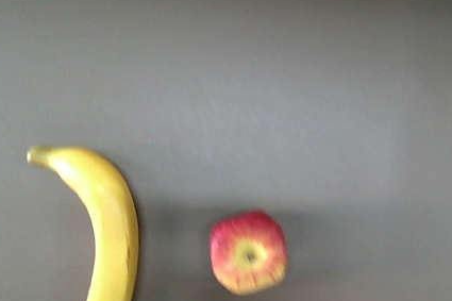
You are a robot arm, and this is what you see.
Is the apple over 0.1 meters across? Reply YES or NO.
NO.
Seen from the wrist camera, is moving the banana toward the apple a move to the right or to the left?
Right.
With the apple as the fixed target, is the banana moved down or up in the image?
Down.
